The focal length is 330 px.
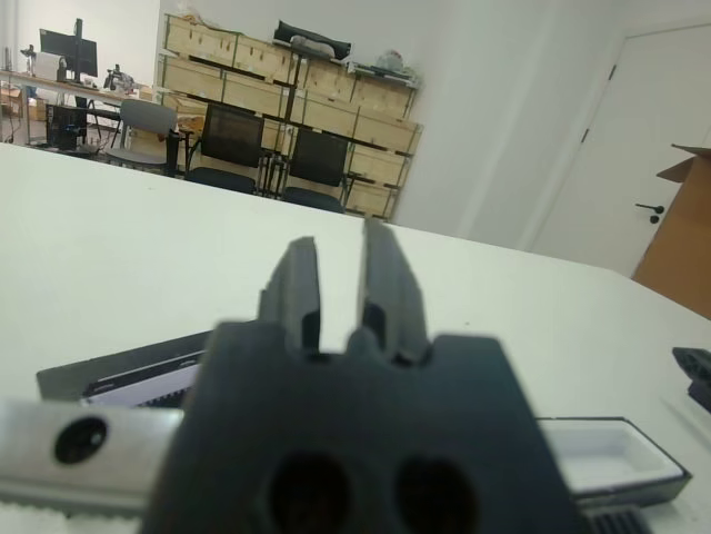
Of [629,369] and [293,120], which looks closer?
[629,369]

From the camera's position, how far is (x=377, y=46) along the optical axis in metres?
2.438

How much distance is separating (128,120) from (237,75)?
0.820 meters

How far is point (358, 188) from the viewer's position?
261.5cm

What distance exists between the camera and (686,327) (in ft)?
1.687

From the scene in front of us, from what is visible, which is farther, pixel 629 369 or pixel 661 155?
pixel 661 155

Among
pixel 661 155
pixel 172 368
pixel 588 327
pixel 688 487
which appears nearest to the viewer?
pixel 172 368

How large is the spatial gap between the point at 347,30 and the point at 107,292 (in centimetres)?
280.7

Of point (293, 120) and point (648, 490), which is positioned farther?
point (293, 120)

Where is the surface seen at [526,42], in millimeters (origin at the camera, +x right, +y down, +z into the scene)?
(1334, -1583, 2272)

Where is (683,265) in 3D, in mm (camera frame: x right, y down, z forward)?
(1536, -15, 1405)

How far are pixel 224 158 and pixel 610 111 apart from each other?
8.721ft

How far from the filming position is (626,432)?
0.203m

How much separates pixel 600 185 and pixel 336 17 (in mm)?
2177

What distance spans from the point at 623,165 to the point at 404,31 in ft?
5.675

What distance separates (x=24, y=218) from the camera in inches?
13.04

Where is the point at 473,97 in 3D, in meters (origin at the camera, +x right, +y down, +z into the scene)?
(1.009, -1.252, 2.393)

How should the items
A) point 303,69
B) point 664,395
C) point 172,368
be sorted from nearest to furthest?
point 172,368 → point 664,395 → point 303,69

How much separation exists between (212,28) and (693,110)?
297.2 centimetres

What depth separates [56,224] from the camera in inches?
13.29

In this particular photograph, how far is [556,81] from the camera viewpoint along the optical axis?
231.2 cm

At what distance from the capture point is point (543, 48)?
2268mm

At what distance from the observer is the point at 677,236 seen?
4.791 feet
